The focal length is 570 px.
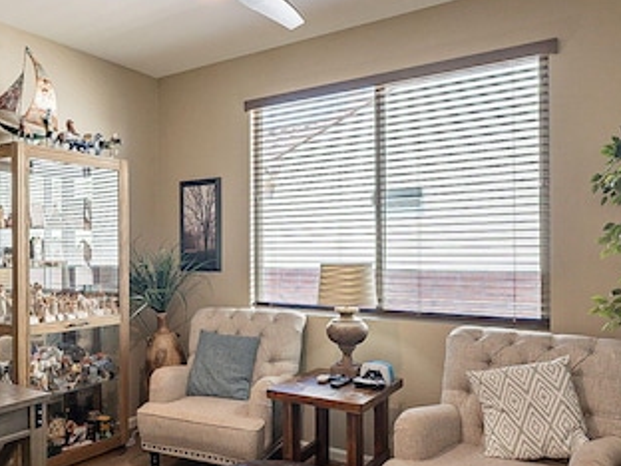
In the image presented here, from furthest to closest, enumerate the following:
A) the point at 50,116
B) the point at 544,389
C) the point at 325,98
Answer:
the point at 325,98 → the point at 50,116 → the point at 544,389

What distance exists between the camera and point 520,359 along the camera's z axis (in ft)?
10.3

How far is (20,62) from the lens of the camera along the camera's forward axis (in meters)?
3.54

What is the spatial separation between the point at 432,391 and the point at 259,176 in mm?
1892

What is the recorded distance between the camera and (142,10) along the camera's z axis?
11.3 feet

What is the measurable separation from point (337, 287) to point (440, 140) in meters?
1.11

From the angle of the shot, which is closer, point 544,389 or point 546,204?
point 544,389

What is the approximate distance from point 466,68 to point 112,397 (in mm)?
3130

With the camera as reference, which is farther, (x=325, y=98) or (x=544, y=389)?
(x=325, y=98)

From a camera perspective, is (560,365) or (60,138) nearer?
(560,365)

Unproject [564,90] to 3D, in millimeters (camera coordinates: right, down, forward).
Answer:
(1287, -749, 3430)

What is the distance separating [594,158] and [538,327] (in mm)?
934

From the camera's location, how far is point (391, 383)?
338 cm

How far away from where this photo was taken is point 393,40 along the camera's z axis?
3858mm

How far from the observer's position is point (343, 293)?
3435mm

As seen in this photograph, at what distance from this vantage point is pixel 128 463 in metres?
3.62

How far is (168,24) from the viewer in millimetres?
3694

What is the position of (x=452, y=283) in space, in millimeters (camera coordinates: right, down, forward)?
(803, 308, 3685)

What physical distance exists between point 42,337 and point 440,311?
249 centimetres

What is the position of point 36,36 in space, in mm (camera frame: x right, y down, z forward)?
(-1877, -1355, 3661)

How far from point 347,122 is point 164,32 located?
1387 mm

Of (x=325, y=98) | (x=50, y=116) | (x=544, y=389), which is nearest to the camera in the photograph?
(x=544, y=389)

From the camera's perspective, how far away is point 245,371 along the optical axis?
3.72 meters
